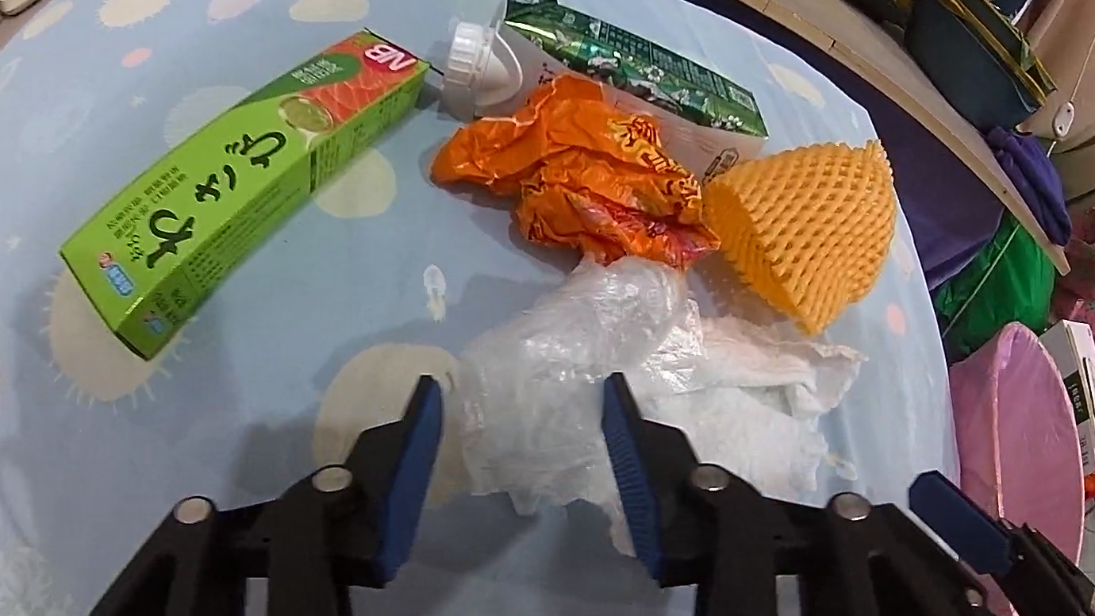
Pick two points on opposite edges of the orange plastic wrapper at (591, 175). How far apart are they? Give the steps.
True size ≈ 5.3 cm
Edge pixels: (550, 244), (630, 113)
Apparent size = sqrt((630 - 550)^2 + (244 - 113)^2) = 153 px
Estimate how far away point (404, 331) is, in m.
0.150
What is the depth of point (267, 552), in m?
0.062
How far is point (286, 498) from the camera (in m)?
0.068
